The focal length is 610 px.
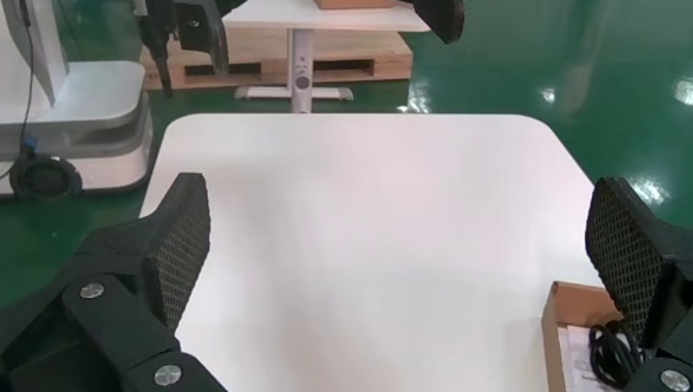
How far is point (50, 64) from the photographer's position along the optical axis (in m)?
1.796

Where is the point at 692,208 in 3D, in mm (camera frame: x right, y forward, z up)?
(1240, 2125, -45)

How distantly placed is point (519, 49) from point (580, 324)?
282.9 cm

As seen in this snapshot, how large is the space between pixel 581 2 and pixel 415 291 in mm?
3672

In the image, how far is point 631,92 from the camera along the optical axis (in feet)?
9.170

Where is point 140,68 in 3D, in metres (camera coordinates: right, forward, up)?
(-0.694, 2.035, 0.432)

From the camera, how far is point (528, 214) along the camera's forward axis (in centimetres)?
72.4

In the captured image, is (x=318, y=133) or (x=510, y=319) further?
(x=318, y=133)

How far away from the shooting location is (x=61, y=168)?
184.4cm

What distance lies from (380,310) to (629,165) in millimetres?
2056

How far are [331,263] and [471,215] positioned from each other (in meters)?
0.182

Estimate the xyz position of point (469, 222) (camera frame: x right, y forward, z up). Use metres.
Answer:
(0.145, 0.714, -0.030)

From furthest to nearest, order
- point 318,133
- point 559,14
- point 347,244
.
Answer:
point 559,14, point 318,133, point 347,244

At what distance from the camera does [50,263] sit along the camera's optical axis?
1786mm

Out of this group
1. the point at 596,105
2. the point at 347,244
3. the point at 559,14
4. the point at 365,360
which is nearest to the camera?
the point at 365,360

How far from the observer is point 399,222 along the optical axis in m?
0.715

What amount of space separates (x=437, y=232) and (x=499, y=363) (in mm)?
183

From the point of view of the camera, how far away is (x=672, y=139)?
2479 millimetres

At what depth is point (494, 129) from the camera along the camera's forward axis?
2.872ft

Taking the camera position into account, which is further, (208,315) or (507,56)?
(507,56)

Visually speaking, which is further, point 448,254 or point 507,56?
point 507,56

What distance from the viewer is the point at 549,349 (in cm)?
55.7

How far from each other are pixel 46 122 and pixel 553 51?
247.7 cm
